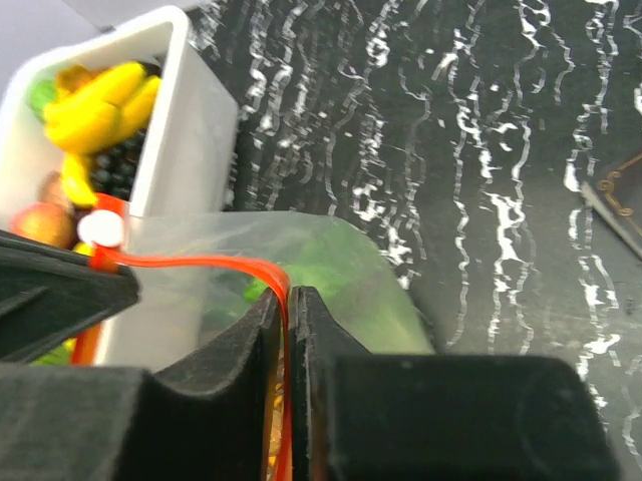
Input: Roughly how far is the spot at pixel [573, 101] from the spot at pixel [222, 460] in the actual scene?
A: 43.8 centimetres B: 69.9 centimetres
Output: A
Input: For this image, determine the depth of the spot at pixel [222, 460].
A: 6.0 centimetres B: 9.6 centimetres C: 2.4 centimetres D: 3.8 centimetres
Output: A
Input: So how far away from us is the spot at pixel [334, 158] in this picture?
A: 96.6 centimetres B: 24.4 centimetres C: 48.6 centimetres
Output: C
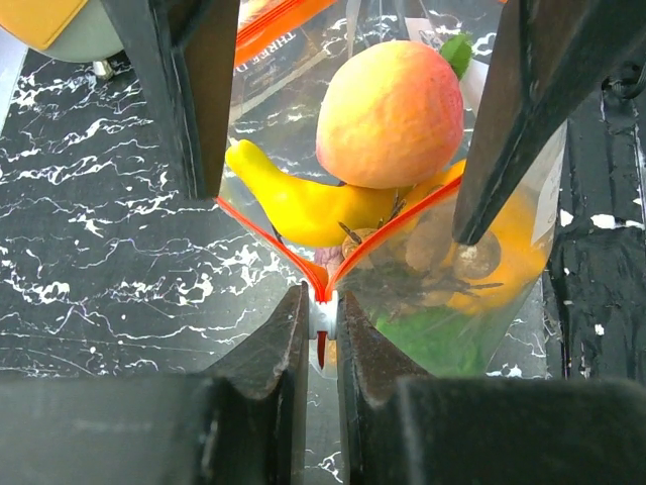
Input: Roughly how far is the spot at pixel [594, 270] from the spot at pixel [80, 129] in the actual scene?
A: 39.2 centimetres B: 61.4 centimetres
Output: B
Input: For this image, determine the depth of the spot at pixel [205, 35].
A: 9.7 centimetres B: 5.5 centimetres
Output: A
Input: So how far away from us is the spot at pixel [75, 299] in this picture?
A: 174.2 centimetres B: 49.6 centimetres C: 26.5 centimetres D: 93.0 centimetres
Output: B
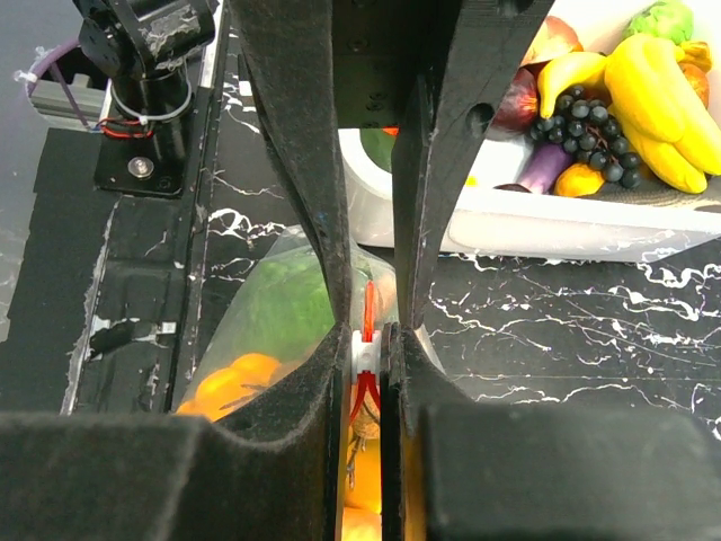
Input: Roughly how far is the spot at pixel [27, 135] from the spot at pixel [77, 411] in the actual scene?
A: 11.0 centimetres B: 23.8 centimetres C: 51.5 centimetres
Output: B
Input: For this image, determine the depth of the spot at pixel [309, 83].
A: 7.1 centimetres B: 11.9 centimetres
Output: B
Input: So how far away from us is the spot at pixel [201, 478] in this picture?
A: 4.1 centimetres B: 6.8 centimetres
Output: A
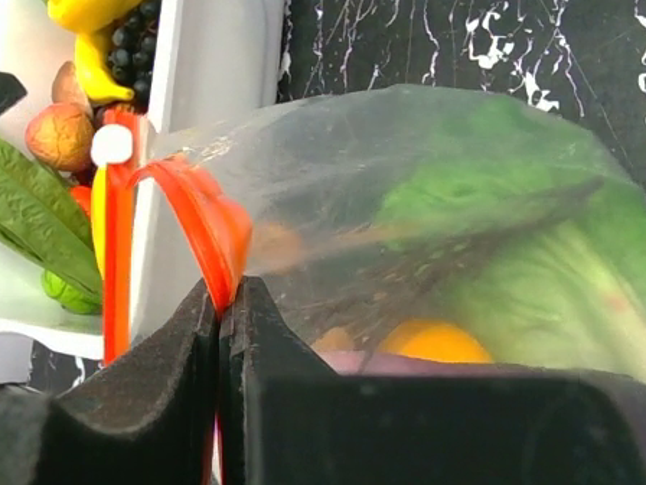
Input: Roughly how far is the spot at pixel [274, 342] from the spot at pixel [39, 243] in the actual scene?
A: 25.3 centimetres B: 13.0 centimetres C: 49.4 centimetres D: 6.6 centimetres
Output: C
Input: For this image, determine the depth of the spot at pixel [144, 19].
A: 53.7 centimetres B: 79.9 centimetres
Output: A
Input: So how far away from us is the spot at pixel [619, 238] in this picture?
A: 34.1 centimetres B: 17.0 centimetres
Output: A
